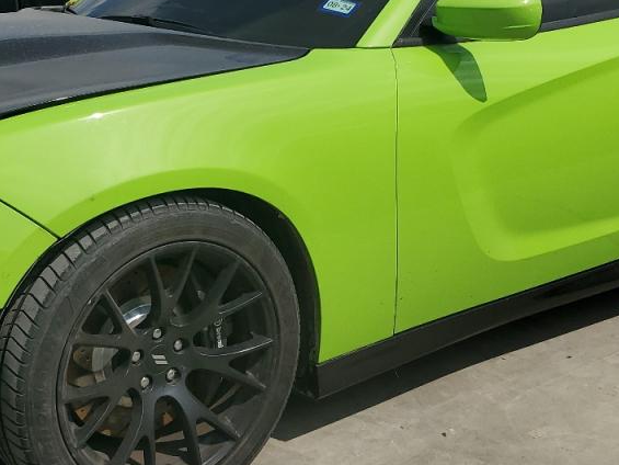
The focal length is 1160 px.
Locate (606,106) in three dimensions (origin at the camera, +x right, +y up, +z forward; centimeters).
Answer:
(83, 35, 324)

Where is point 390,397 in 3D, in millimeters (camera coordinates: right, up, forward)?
(225, -458, 3283)

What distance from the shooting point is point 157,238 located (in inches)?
93.7

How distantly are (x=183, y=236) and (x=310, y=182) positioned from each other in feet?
1.21

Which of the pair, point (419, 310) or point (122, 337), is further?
point (419, 310)

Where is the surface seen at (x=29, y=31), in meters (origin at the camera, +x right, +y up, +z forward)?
(-0.74, 0.53, 3.00)

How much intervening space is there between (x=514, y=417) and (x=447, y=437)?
0.75 ft

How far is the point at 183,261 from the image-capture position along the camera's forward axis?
248cm

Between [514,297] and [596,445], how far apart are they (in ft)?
1.49

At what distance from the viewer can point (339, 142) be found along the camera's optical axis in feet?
8.82

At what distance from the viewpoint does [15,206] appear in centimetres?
221

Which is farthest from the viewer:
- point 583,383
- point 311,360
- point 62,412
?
point 583,383

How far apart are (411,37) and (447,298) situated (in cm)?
68

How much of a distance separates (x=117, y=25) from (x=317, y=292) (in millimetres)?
953

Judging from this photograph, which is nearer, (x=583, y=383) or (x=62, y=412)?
(x=62, y=412)

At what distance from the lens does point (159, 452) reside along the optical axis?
2688 millimetres

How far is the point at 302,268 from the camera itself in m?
2.72

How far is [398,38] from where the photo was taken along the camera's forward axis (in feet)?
9.44

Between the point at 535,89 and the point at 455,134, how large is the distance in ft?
1.03

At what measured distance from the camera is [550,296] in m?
3.35

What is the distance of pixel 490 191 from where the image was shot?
3.03 meters

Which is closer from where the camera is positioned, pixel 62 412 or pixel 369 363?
pixel 62 412

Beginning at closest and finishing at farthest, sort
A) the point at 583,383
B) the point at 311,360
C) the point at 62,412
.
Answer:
the point at 62,412 < the point at 311,360 < the point at 583,383
